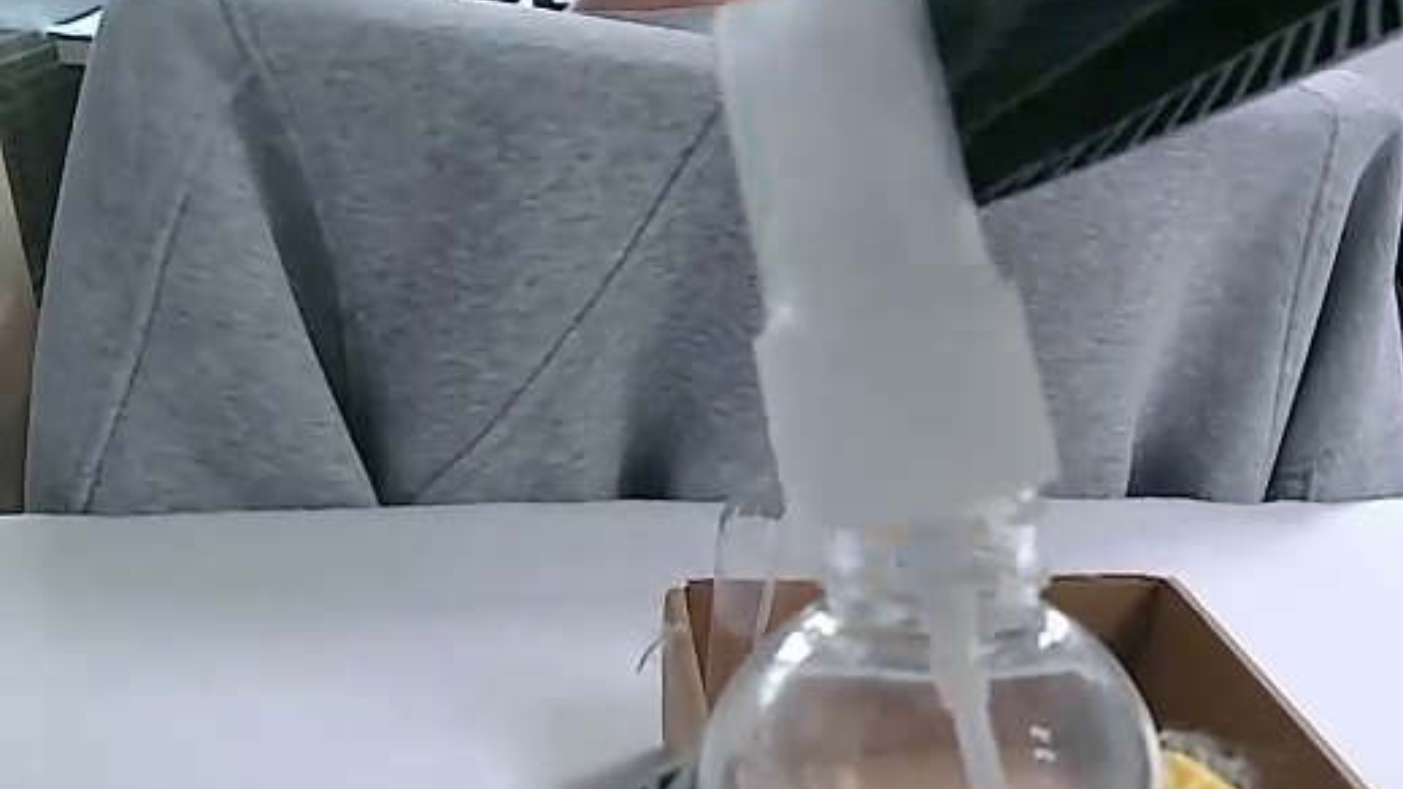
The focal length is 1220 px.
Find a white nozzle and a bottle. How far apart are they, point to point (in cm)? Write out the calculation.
White nozzle: pixel (904, 401), depth: about 9.7 cm
Bottle: pixel (928, 774), depth: about 10.1 cm
Gap in the image plane: about 3.1 cm
Depth gap = 10.1 - 9.7 = 0.4 cm
Straight-line distance = sqrt(gap in the image plane^2 + depth gap^2) = sqrt(3.1^2 + 0.4^2) = 3.1 cm
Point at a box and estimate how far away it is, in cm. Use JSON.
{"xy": [1144, 606], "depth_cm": 39.9}
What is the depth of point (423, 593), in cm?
43.8
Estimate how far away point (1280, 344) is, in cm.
57.1
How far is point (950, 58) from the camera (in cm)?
9.7
